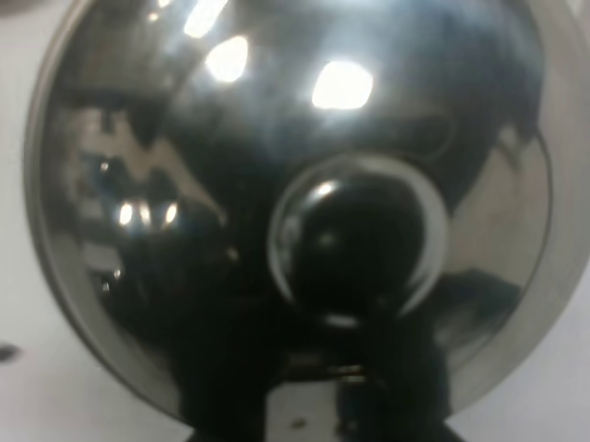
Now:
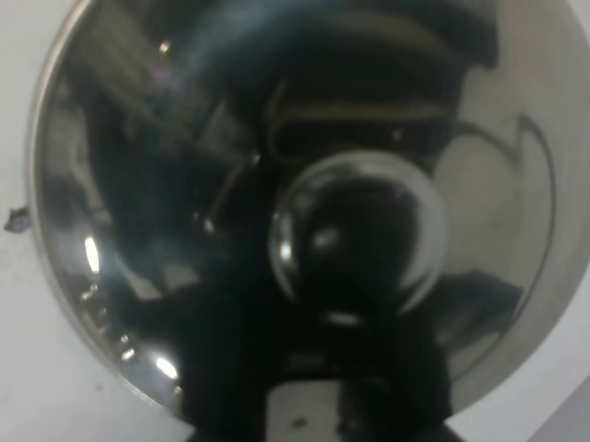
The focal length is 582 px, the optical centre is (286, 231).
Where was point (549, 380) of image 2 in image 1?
out of view
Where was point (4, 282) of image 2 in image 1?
out of view
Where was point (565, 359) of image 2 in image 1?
out of view
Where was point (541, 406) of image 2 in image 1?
out of view
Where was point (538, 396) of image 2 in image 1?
out of view
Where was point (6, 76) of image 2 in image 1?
out of view
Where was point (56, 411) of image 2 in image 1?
out of view
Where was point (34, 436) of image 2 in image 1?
out of view
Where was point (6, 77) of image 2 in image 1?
out of view
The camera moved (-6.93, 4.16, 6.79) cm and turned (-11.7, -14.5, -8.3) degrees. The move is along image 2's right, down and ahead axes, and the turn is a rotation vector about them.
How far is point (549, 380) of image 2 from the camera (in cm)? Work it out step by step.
Same point in image 1: out of view, so can't triangulate
Depth by eye ≈ 35.4 cm
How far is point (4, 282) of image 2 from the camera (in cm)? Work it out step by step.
Same point in image 1: out of view, so can't triangulate
Depth by eye ≈ 20.1 cm
